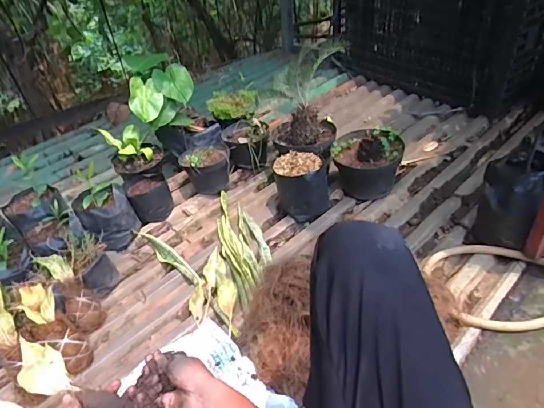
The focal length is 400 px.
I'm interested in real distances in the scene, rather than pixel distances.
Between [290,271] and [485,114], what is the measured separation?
3.701 feet

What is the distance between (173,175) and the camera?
4.658 feet

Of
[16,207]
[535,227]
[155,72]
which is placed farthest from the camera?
[155,72]

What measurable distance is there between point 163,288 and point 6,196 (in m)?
0.824

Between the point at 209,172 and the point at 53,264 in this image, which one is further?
the point at 209,172

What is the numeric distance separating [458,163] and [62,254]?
120.7 cm

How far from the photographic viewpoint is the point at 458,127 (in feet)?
4.906

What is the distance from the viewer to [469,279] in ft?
3.096

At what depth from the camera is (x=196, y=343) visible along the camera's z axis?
84.2cm

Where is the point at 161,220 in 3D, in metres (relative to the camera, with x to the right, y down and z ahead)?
(-0.351, 0.052, 1.281)

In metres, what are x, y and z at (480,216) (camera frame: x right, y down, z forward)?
(0.531, 0.033, 1.029)

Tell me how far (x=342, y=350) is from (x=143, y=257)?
855mm

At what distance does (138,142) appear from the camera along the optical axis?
4.261 feet

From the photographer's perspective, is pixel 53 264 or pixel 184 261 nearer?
pixel 53 264

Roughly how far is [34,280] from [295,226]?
0.692 metres

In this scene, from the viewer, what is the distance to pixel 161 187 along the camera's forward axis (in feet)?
4.128

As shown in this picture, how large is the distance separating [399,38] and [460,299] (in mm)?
1236

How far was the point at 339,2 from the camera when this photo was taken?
1923 millimetres

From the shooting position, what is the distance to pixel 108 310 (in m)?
1.038

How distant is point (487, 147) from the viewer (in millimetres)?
1393

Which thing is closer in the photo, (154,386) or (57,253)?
(154,386)

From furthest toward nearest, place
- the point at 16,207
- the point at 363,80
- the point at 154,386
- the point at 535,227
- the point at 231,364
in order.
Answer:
1. the point at 363,80
2. the point at 16,207
3. the point at 535,227
4. the point at 231,364
5. the point at 154,386

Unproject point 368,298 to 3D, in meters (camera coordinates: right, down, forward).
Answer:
(0.098, 0.096, 0.408)
